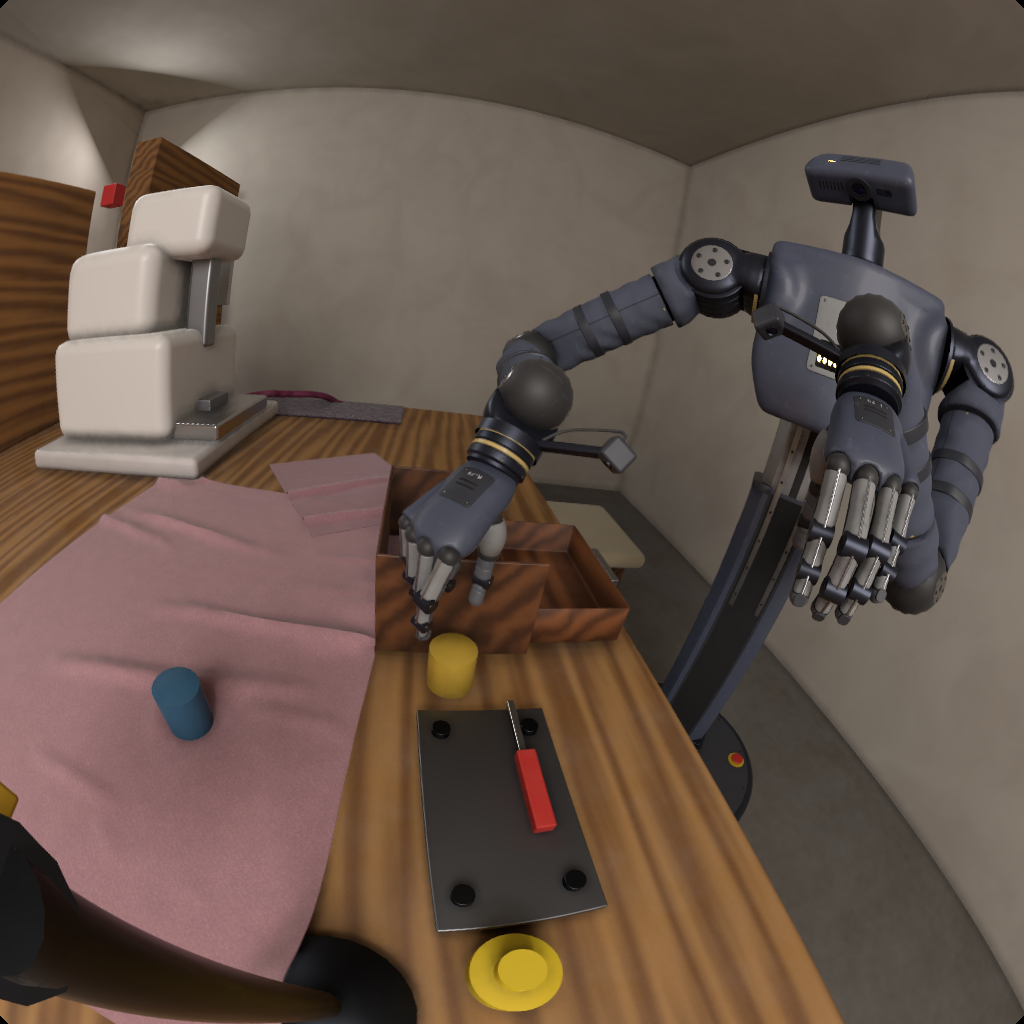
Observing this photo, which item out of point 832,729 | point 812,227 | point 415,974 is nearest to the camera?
point 415,974

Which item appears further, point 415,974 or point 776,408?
point 776,408

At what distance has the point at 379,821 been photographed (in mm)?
276

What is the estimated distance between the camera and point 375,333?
2.550 metres

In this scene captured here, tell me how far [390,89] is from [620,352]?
252.2cm

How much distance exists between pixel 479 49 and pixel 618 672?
278.8 centimetres

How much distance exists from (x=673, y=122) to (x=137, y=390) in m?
3.020

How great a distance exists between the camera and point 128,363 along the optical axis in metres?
0.650

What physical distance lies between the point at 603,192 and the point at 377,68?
1.727 metres

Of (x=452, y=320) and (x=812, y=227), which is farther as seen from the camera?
(x=452, y=320)

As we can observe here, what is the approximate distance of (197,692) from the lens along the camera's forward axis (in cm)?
28.5

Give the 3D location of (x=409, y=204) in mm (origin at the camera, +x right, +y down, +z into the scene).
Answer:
(-650, -1950, 2212)

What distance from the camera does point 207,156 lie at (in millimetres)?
1685

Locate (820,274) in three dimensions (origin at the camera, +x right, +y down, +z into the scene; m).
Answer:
(0.427, -0.329, 0.429)

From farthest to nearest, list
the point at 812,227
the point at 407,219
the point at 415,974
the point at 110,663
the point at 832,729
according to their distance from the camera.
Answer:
the point at 407,219 > the point at 812,227 > the point at 832,729 > the point at 110,663 > the point at 415,974

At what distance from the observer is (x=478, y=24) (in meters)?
1.110

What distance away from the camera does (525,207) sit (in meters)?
2.350

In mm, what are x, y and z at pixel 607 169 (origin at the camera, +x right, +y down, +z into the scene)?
(661, -2369, 2289)

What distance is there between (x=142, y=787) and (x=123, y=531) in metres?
0.494

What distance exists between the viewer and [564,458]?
3.198 meters

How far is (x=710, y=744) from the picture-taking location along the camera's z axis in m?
0.916

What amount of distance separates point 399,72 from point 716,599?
3130 mm

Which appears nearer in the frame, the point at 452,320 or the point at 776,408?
the point at 776,408
